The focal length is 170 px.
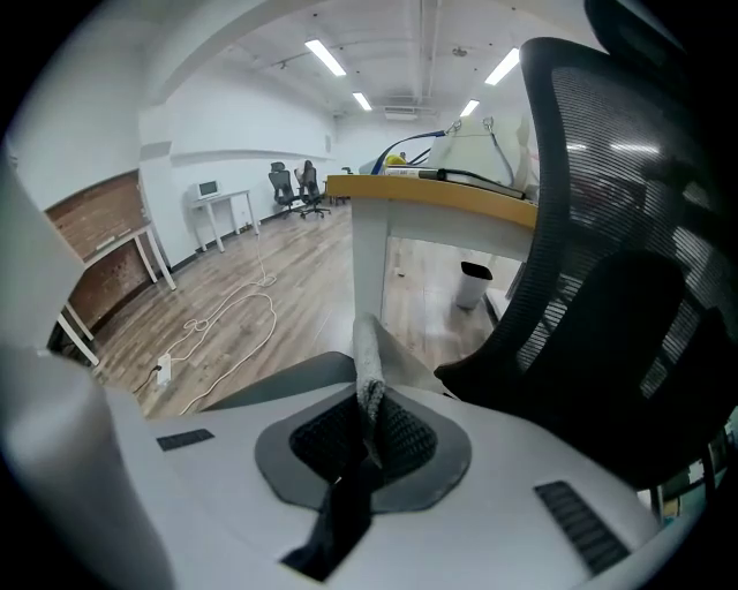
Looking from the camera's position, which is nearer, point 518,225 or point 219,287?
point 518,225

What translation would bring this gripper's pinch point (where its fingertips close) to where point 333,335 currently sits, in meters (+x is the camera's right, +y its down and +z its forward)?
(-0.201, 0.170, 0.857)

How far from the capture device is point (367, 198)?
0.624 ft

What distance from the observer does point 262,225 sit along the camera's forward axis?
3.01 meters

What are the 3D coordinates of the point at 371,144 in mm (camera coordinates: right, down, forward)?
(38, -4316, 4001)

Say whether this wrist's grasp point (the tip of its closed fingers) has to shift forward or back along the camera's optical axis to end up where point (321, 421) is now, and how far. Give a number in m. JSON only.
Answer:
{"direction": "back", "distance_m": 0.041}

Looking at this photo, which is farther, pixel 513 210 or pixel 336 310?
pixel 336 310

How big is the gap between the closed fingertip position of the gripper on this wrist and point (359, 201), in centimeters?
19.1

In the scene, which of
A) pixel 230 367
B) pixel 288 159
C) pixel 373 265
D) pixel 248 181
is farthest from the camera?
pixel 288 159

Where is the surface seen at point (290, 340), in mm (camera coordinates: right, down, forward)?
(-454, 247, 916)

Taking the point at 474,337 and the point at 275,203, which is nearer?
the point at 474,337

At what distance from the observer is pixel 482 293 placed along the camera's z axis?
106.1 cm

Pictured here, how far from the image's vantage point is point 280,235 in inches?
95.46

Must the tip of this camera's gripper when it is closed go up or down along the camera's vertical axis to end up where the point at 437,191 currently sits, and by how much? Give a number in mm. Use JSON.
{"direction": "up", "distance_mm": 159}

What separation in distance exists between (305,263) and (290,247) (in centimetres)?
57.7

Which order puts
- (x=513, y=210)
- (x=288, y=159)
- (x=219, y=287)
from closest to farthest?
(x=513, y=210)
(x=219, y=287)
(x=288, y=159)

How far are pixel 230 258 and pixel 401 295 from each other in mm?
2097

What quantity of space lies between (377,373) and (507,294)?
140.4cm

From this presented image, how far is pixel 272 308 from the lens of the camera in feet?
3.70

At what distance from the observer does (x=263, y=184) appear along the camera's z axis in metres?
2.82

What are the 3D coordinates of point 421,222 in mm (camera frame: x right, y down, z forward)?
(60, -87, 192)

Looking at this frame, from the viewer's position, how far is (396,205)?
0.19 meters

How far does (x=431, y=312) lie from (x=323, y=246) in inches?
61.10

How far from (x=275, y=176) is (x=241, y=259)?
2237mm

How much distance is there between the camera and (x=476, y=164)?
267 mm

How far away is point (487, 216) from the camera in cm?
15.3

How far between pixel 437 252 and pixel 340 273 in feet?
3.94
